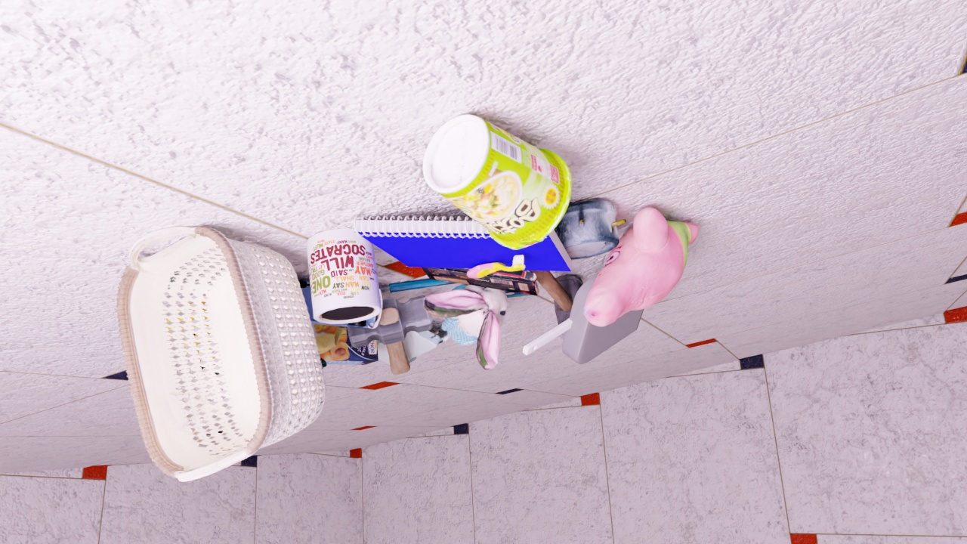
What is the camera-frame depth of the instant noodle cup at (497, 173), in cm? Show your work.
Opposite edges: (426, 148), (563, 216)
Actual span across the line of sight ≈ 13.4 cm
Apparent span = √((563 - 426)² + (216 - 148)²) = 153 px
Focal length ≈ 690 px
Distance = focal length × actual span / apparent span = 690 × 13.4 / 153 = 60.4 cm
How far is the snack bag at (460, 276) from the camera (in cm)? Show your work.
Opposite edges: (425, 272), (536, 283)
Actual span across the line of sight ≈ 14.6 cm
Apparent span = √((536 - 425)² + (283 - 272)²) = 112 px
Distance = focal length × actual span / apparent span = 690 × 14.6 / 112 = 89.9 cm
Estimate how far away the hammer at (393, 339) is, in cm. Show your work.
Opposite edges: (350, 343), (423, 297)
Actual span across the line of sight ≈ 13.8 cm
Apparent span = √((423 - 350)² + (343 - 297)²) = 86 px
Distance = focal length × actual span / apparent span = 690 × 13.8 / 86 = 110.7 cm
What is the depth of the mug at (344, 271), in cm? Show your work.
Opposite edges: (344, 228), (344, 325)
Actual span across the line of sight ≈ 11.2 cm
Apparent span = 325 - 228 = 97 px
Distance = focal length × actual span / apparent span = 690 × 11.2 / 97 = 79.7 cm
